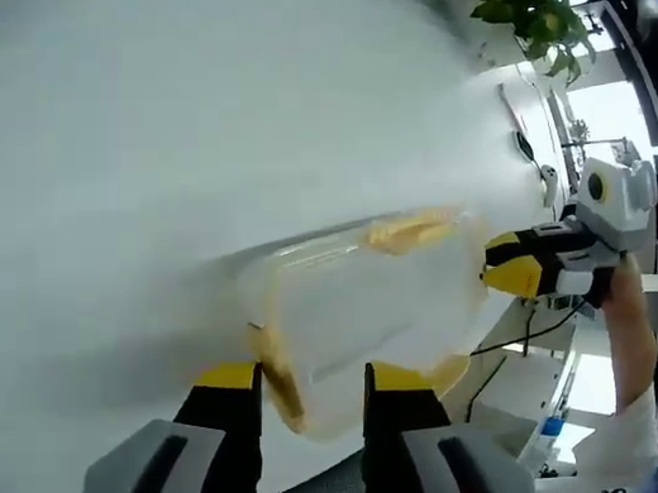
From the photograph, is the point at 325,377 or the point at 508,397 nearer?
the point at 325,377

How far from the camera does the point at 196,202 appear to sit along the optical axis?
15.1cm

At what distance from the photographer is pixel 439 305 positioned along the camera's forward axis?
0.273 metres

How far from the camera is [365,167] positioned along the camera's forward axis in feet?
0.722

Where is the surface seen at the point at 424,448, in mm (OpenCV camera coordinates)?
(26, 53, 52)

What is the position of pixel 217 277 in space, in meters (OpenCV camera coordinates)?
(-0.070, 0.020, 0.157)

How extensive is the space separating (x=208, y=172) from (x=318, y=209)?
8.3 centimetres

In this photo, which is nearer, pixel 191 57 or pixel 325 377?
pixel 191 57

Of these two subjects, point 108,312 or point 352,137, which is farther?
point 352,137

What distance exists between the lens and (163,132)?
0.137 m

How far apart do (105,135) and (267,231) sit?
133 millimetres

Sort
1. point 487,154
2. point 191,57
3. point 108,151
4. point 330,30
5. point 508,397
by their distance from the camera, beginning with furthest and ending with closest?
point 508,397
point 487,154
point 330,30
point 191,57
point 108,151

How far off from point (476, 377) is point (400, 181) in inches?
98.02

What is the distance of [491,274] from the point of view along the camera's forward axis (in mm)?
171

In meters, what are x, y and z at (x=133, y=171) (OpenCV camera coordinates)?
(-0.120, -0.046, 0.128)

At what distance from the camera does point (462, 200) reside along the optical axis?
0.303 metres

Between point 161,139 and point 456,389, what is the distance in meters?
2.365

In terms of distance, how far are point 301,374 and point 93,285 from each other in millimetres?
160

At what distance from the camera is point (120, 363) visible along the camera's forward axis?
4.70 inches

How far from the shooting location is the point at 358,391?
0.216m

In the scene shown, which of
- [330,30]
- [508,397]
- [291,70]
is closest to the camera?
[291,70]

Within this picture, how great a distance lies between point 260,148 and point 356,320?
0.151 m

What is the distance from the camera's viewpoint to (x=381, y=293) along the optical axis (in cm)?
22.6
